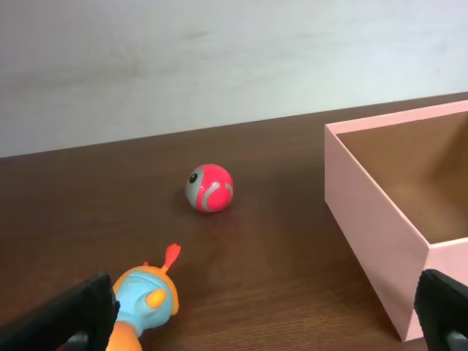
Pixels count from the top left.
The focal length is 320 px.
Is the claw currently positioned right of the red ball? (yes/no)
yes

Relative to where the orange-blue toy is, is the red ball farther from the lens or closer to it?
farther

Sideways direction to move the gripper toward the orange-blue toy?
left

